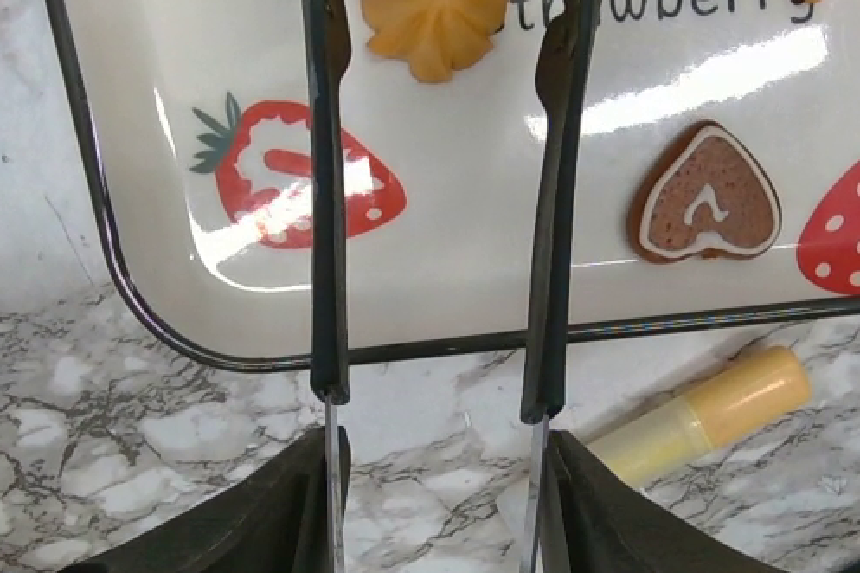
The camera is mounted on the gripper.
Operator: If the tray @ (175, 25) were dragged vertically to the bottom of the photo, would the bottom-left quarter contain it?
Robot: yes
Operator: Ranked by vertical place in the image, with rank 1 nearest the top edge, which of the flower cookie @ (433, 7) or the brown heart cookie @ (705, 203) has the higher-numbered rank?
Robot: the brown heart cookie
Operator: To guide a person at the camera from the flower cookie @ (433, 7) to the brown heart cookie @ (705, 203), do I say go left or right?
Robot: right
